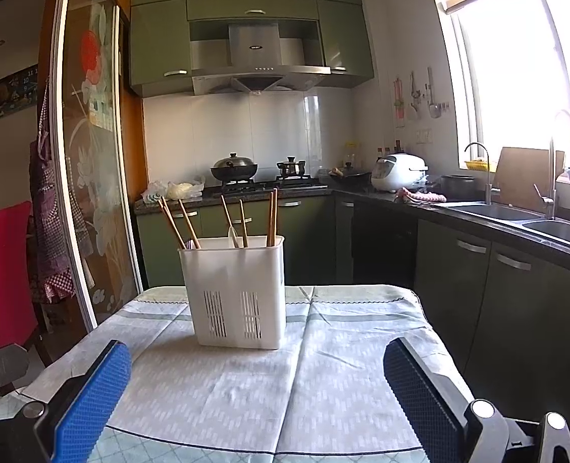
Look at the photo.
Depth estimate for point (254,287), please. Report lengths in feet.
1.3

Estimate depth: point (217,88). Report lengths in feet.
7.0

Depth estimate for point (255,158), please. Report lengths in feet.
7.8

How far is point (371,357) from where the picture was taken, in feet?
1.3

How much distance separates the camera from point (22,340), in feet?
2.9

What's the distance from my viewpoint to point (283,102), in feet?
7.8

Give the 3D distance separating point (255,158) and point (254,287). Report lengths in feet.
6.8

